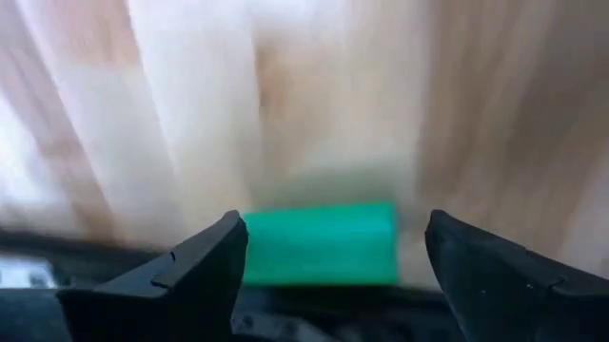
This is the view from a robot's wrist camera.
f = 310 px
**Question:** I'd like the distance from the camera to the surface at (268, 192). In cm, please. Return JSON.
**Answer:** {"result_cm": 13.3}

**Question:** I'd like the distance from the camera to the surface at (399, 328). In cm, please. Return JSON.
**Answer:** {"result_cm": 12.8}

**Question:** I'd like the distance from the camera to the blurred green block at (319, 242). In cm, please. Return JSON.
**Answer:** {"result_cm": 10.8}

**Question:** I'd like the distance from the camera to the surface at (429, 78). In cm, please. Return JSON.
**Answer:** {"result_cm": 9.4}

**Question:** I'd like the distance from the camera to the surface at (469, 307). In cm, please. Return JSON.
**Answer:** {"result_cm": 8.1}

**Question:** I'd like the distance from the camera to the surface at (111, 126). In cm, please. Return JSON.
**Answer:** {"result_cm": 13.1}

